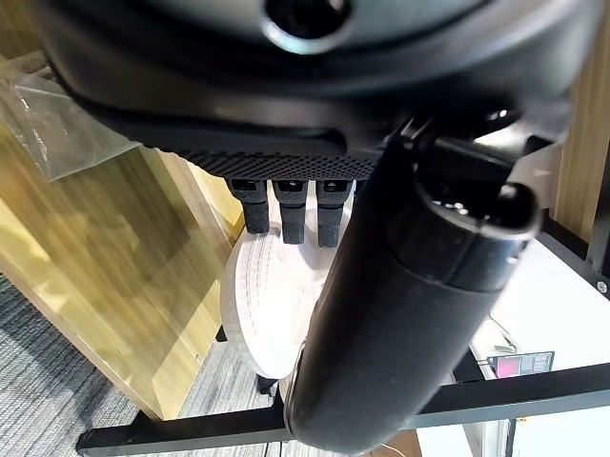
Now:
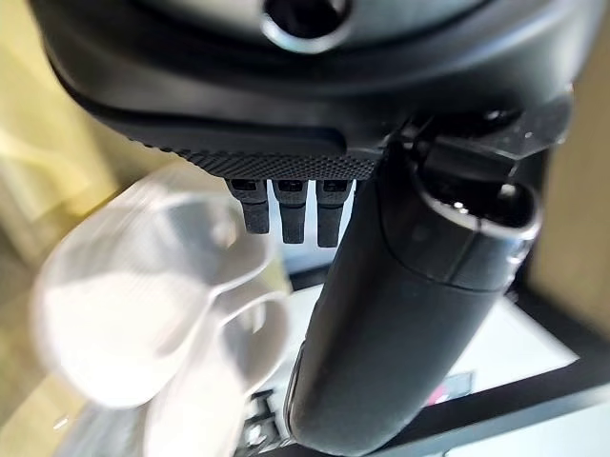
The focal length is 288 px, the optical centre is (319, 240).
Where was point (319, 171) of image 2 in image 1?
on the gripper
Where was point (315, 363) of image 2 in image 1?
on the gripper
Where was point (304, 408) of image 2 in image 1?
on the gripper
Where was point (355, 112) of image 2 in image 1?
on the gripper
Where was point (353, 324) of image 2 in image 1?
on the gripper
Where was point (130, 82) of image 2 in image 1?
on the gripper
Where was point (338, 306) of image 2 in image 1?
on the gripper
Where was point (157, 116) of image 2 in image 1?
on the gripper
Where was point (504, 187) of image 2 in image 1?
on the gripper
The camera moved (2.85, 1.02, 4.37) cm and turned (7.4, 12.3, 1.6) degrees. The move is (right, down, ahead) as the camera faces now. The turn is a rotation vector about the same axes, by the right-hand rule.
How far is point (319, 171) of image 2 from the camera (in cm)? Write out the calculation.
Same point in image 1: it moves with the camera, so can't triangulate
Depth ≈ 8.0 cm
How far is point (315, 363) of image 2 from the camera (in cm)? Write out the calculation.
Same point in image 1: it moves with the camera, so can't triangulate
Depth ≈ 8.5 cm
